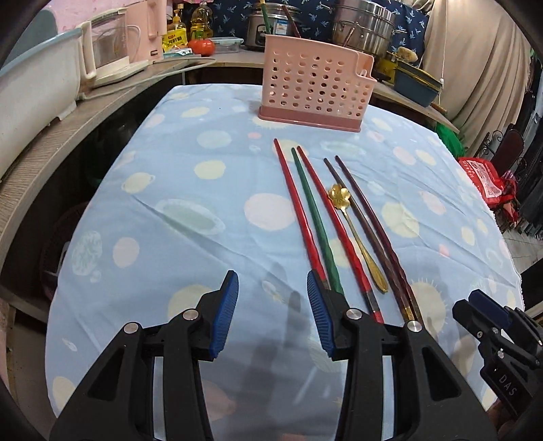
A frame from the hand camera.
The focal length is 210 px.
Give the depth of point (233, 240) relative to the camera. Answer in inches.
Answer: ~6.9 in.
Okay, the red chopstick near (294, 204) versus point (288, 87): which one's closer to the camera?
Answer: The red chopstick near (294, 204).
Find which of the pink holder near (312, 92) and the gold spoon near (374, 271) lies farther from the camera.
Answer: The pink holder.
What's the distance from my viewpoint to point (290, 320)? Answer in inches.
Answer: ~5.4 in.
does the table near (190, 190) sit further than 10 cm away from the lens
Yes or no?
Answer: Yes.
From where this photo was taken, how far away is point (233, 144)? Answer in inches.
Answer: ~10.3 in.
